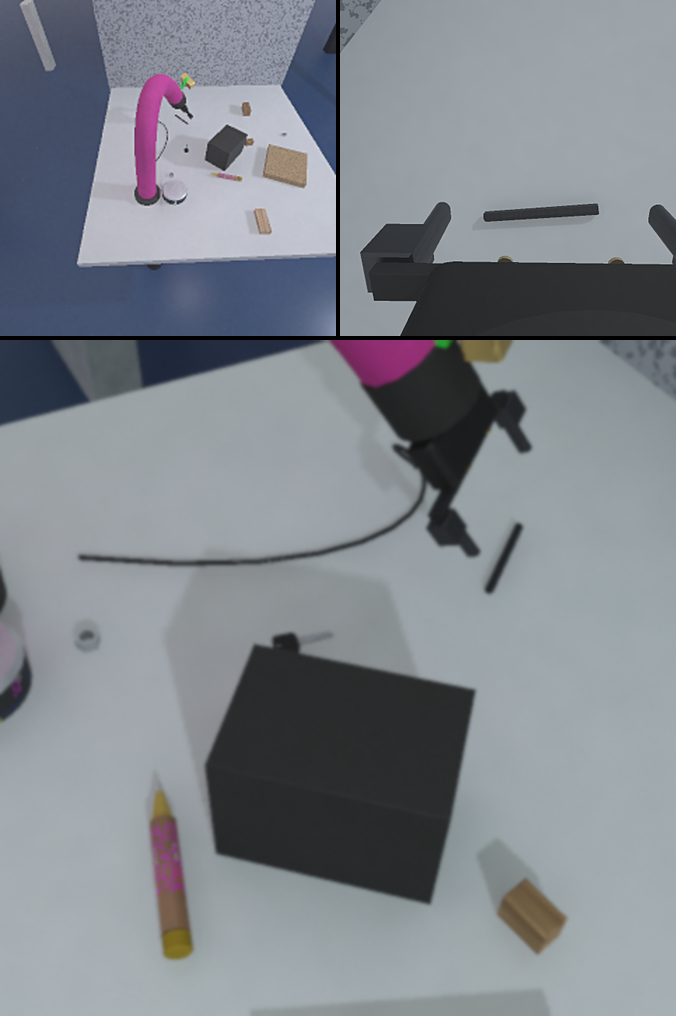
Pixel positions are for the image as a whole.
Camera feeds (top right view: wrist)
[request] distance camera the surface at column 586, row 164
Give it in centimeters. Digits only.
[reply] 21.4
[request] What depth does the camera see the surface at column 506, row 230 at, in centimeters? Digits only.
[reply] 22.1
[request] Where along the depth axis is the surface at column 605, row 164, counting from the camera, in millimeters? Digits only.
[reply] 210
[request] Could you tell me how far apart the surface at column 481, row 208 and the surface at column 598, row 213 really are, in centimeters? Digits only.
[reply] 8.8
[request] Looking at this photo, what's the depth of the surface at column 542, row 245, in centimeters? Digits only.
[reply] 21.0
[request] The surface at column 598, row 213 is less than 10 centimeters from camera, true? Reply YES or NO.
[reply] NO
